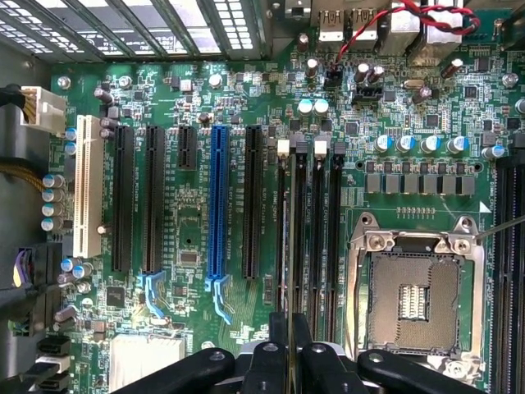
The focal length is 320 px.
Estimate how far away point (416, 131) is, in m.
0.188
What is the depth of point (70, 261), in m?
0.200
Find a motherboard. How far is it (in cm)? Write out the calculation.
Location: (254, 189)
Edge pixels: (46, 204), (498, 200)
Apparent size = sqrt((498 - 46)**2 + (204 - 200)**2) = 452 px
True size ~ 27.2 cm
Distance from the camera = focal length * true size / apparent size = 320 * 27.2 / 452 = 19.3 cm
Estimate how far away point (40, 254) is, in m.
0.191
